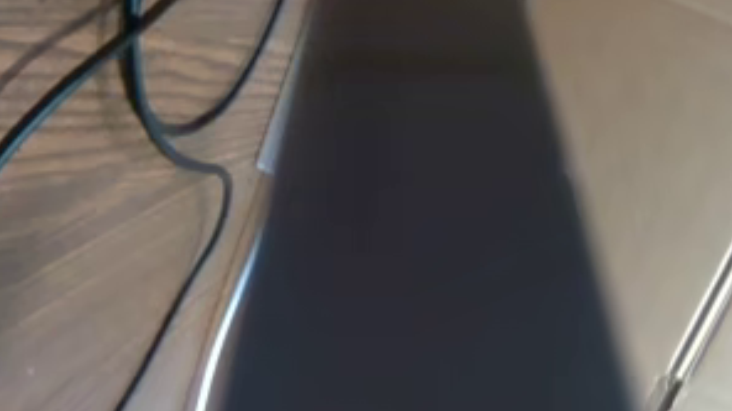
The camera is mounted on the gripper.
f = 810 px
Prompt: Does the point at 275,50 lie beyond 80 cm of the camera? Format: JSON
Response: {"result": false}

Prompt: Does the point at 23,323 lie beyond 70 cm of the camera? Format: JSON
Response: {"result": false}

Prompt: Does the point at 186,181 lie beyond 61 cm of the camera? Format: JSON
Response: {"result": false}

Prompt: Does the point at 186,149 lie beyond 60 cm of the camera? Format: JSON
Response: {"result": false}

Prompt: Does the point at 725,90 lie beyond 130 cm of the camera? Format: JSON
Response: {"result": false}

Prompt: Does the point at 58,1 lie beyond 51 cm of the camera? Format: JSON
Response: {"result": false}

